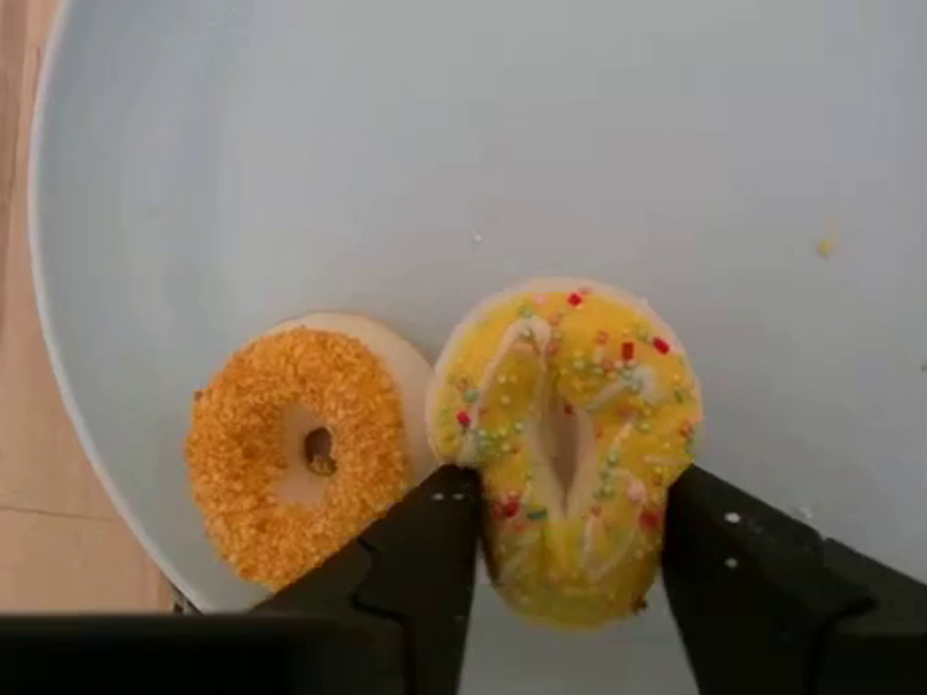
If the robot finishes with the orange donut at column 302, row 450 and moves on to the yellow sprinkled donut at column 559, row 438, is its sideways motion in the image to the left or right?
Right.
If an outpainting tool extended the scene outward past the orange donut at column 302, row 450, away from the yellow sprinkled donut at column 559, row 438, which border would grow, right or left?
Left.
